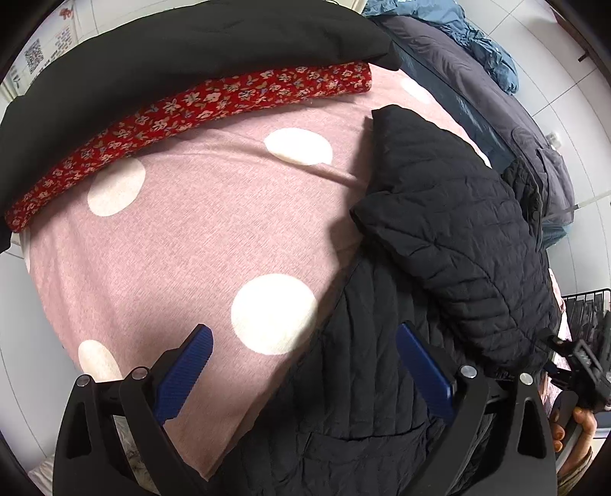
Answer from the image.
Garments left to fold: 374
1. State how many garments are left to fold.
There are 374 garments left to fold.
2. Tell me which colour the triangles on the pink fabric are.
The pink fabric has round dots rather than triangles, and they are cream-white.
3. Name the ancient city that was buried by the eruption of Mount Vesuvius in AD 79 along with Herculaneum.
Pompeii
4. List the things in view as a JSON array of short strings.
["black quilted jacket", "pink polka-dot fabric", "red floral cloth", "plain black cloth", "grey and blue clothing", "tiled floor", "gripper jaws with blue pads", "hand holding a black device"]
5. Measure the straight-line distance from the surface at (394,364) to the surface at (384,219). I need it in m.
Approximately 0.130 m
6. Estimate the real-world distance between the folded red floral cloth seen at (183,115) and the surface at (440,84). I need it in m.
Approximately 1.047 m
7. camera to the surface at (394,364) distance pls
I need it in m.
Approximately 0.179 m
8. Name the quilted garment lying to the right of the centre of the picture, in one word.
Jacket
